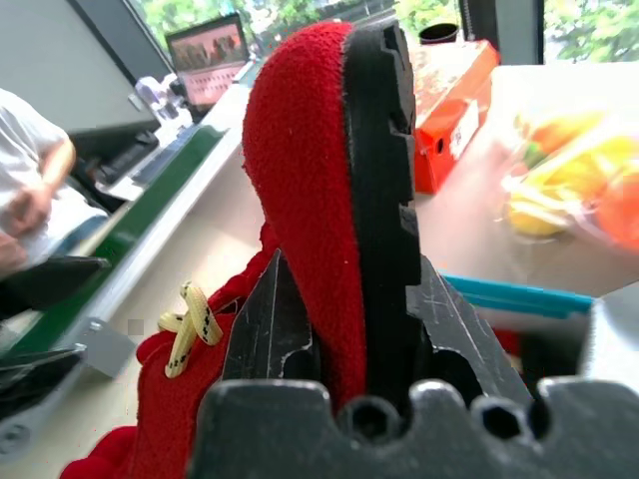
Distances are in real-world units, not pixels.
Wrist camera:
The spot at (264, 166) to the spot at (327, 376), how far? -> Around 35 millimeters.
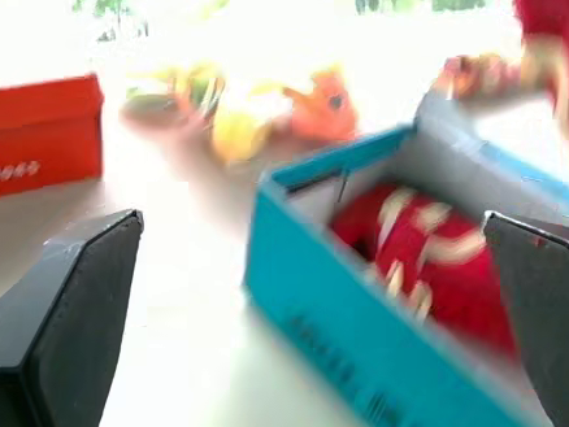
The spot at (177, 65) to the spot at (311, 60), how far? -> Around 109 millimeters.
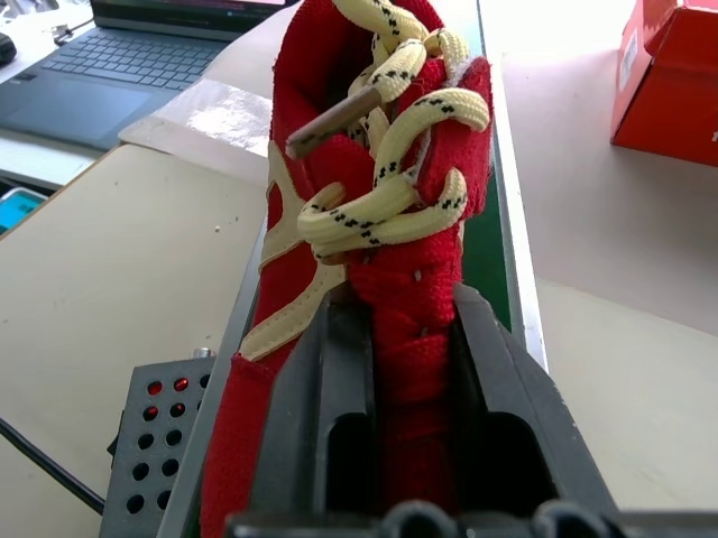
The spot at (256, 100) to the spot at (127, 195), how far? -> Around 131 millimeters.
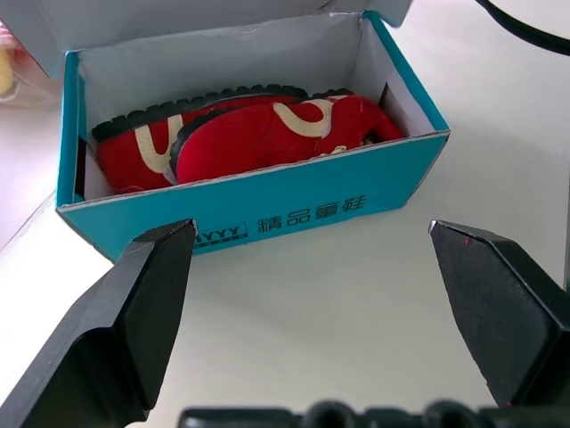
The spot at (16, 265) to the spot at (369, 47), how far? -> Around 301 millimeters.
